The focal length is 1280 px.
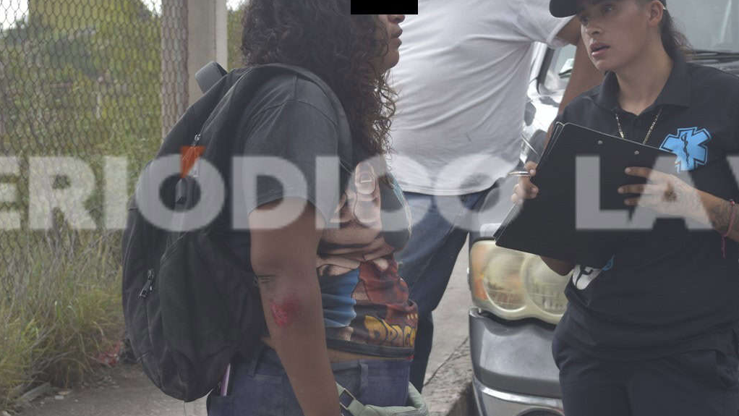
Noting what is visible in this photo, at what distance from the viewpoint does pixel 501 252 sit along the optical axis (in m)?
3.56

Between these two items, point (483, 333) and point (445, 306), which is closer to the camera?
point (483, 333)

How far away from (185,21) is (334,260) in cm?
416

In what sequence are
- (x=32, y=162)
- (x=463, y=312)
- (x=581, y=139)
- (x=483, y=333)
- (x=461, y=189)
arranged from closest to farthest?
(x=581, y=139) → (x=483, y=333) → (x=461, y=189) → (x=32, y=162) → (x=463, y=312)

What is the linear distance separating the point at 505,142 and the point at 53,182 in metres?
2.53

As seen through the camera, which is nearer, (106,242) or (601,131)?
(601,131)

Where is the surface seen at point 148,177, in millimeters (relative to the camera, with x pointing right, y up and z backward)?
(-369, 51, -2155)

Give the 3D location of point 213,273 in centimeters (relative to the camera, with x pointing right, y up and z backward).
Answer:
(-25, -11, -210)

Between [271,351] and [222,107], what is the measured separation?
1.35ft

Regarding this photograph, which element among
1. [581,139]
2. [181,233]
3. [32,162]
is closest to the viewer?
[181,233]

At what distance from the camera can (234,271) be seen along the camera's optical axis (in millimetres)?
2104

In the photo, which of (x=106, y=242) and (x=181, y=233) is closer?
(x=181, y=233)

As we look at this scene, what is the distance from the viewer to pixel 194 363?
210cm

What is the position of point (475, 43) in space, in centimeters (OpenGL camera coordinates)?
(36, 55, -428)

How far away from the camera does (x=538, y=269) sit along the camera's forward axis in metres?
3.47

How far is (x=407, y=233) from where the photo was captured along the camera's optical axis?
7.56ft

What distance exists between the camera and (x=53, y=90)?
6067 mm

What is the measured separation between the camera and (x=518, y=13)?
431 centimetres

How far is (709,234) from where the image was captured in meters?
2.82

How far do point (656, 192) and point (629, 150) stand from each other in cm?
11

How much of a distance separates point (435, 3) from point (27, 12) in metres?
2.18

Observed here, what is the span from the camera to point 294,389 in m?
2.06

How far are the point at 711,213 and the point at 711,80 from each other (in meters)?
0.34
